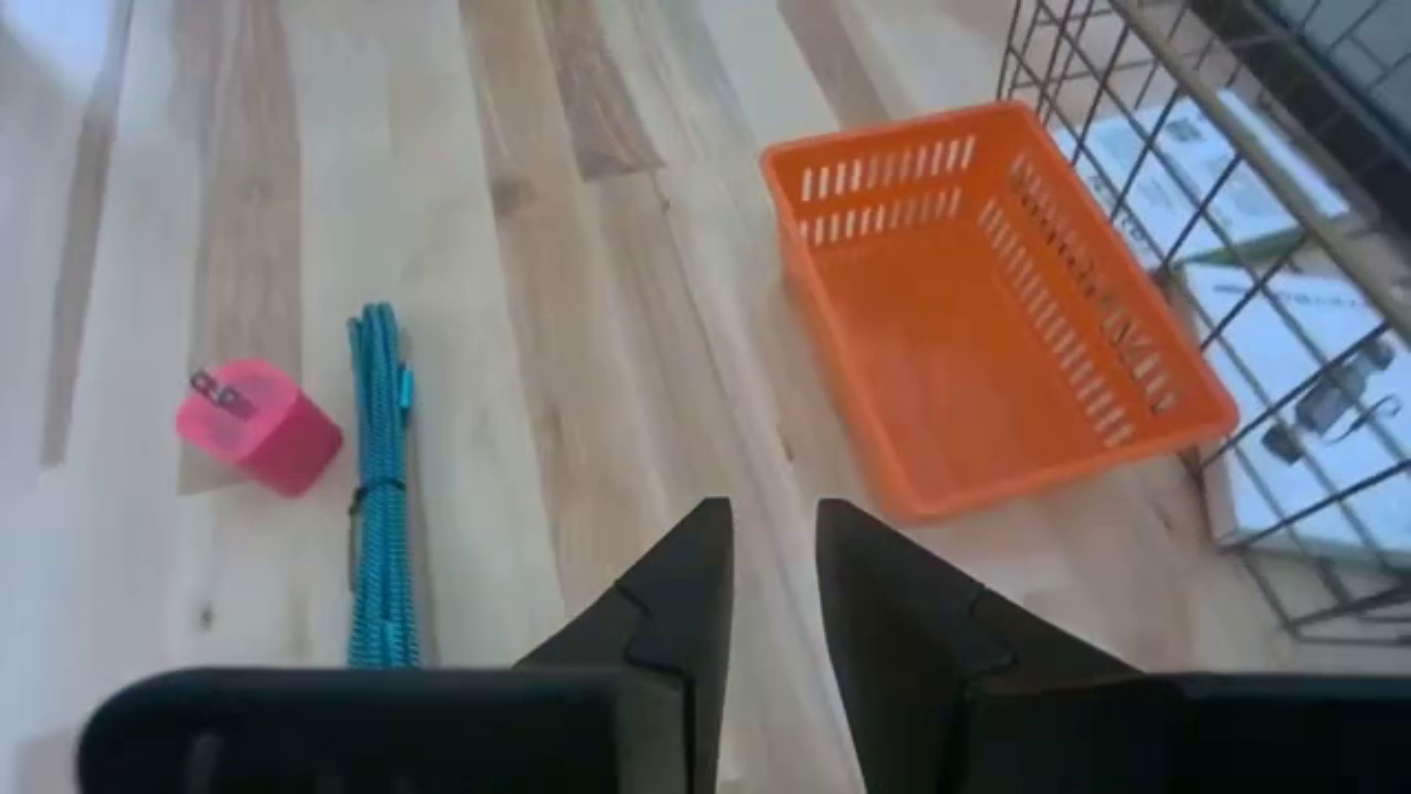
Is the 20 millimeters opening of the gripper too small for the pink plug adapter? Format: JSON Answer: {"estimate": true}
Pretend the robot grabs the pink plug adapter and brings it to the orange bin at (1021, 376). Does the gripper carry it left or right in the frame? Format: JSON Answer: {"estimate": "right"}
